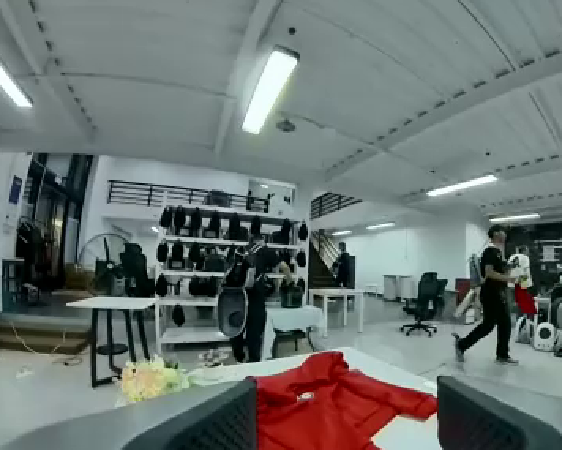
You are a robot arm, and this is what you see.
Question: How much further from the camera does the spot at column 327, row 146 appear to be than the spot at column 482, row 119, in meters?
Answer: 1.5 m.

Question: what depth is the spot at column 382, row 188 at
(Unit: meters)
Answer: 4.7 m.

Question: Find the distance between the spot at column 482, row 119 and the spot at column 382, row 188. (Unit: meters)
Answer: 2.8 m.

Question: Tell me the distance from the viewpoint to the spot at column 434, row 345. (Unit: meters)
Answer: 2.7 m.

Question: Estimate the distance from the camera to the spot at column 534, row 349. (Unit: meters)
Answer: 1.8 m.

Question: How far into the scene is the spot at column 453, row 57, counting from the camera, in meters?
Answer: 1.4 m.

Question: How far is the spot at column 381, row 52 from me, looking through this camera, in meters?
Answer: 1.7 m.

